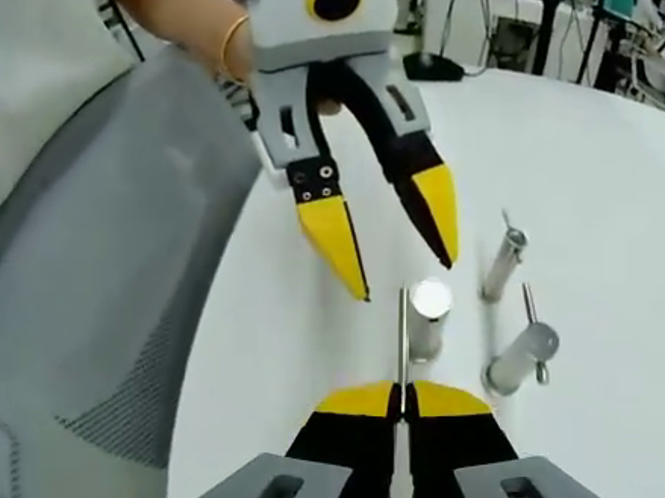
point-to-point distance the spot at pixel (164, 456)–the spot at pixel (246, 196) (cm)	26.4
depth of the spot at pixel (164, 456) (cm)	20.2
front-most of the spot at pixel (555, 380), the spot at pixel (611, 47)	spot at pixel (555, 380)
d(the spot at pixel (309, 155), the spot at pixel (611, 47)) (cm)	232.7
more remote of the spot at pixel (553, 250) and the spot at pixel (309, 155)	spot at pixel (553, 250)
